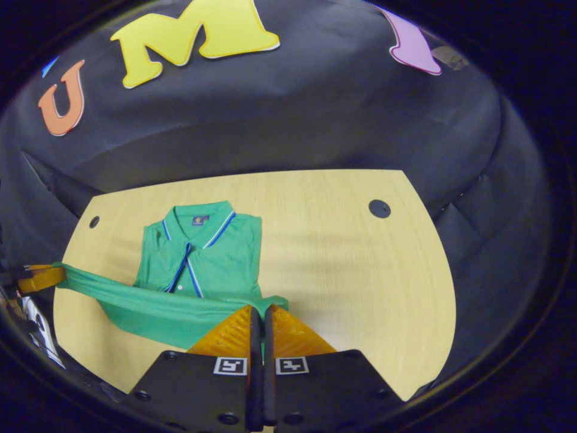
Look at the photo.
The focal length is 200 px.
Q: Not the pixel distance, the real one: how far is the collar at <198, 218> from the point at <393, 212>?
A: Estimated: 0.457 meters.
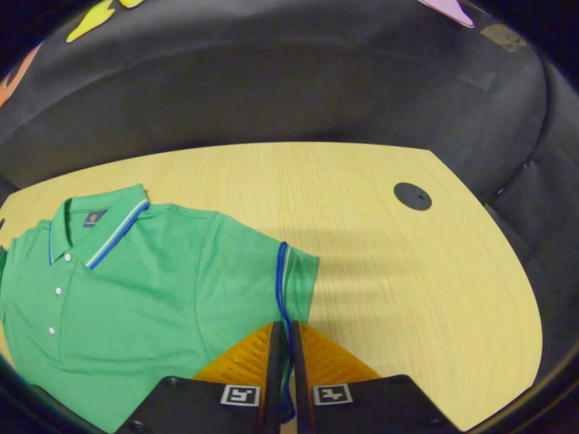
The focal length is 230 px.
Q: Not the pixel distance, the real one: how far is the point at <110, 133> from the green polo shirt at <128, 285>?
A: Estimated: 0.304 meters.
